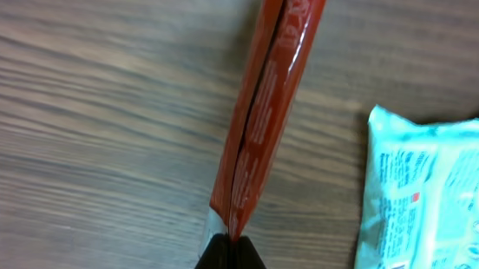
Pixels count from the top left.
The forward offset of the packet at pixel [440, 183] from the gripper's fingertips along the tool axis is 0.055 meters.
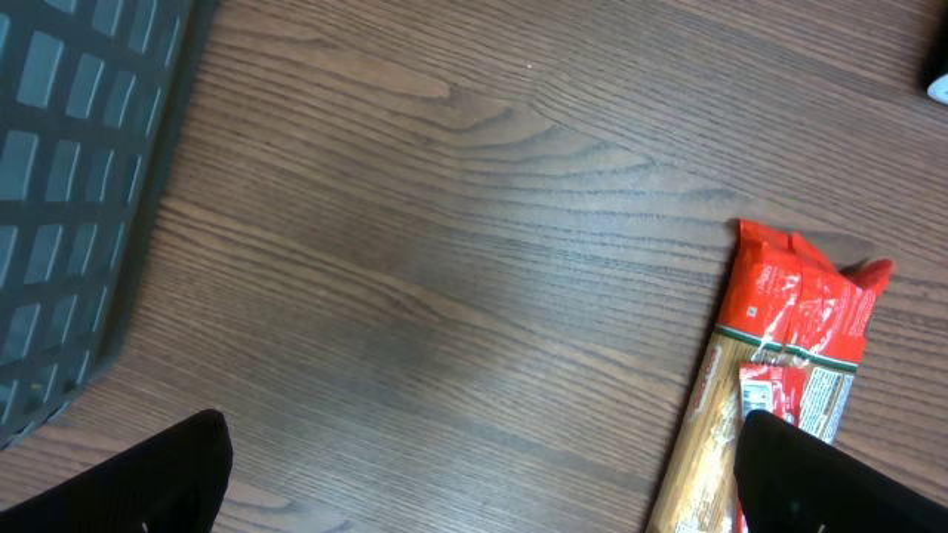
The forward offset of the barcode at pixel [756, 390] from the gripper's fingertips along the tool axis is 0.141 meters.
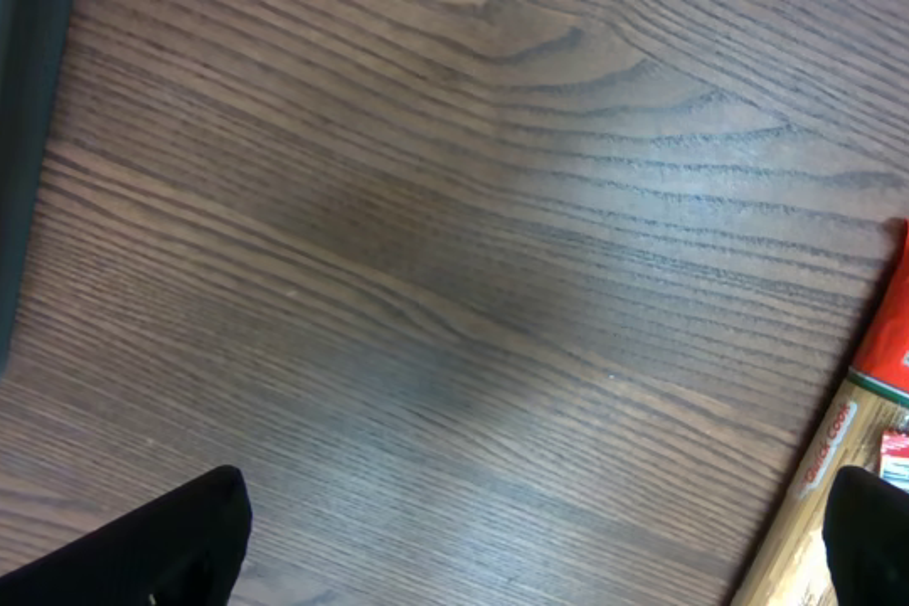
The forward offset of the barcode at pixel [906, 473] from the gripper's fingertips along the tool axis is 0.092 meters.
